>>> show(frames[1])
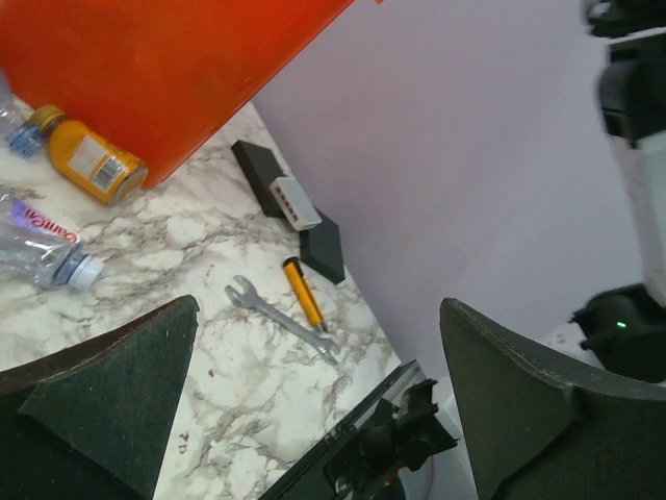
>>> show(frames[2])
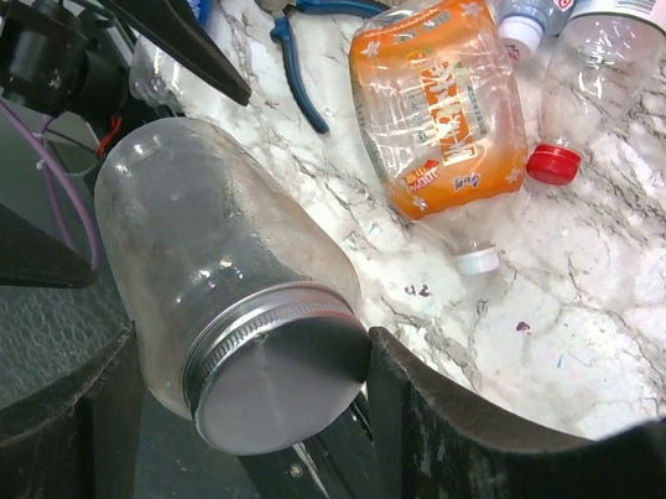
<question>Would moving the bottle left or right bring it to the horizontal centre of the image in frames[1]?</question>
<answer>right</answer>
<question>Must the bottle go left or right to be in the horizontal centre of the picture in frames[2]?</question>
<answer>left</answer>
